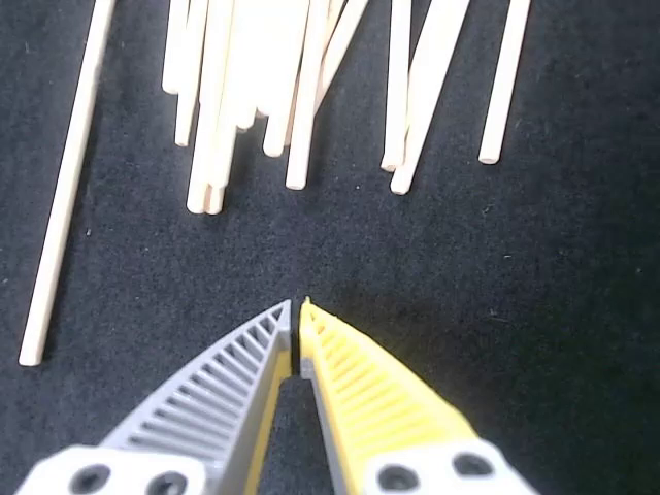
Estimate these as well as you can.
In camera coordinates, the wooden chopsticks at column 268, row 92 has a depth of 148 mm.
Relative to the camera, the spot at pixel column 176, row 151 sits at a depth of 155 mm.
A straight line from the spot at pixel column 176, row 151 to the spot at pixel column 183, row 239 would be 30 mm long.
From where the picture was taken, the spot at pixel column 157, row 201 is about 153 mm away.
